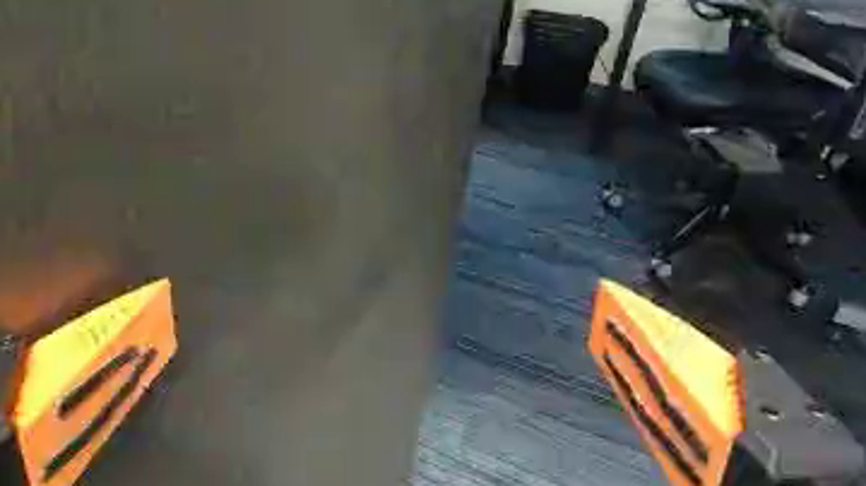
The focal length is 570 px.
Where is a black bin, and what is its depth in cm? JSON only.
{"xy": [564, 44], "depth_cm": 252.9}
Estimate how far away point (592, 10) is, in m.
2.654
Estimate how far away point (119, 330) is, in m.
0.165
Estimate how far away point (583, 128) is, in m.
2.496
